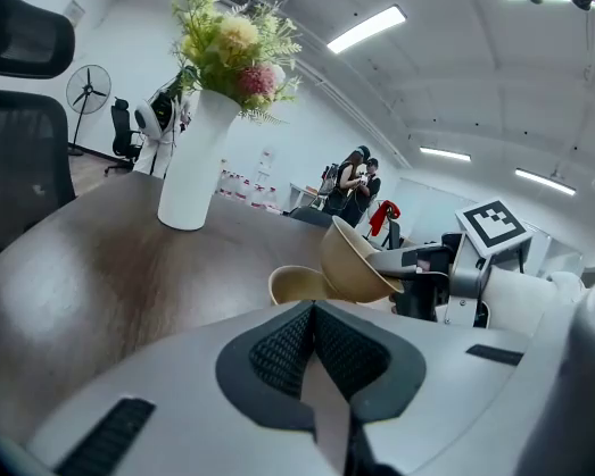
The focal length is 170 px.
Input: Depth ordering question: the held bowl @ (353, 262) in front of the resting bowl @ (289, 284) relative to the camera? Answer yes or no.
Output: Yes.
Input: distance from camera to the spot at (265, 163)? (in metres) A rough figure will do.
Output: Somewhere near 2.9 m.
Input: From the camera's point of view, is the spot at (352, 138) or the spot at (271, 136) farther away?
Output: The spot at (352, 138) sits farther back.
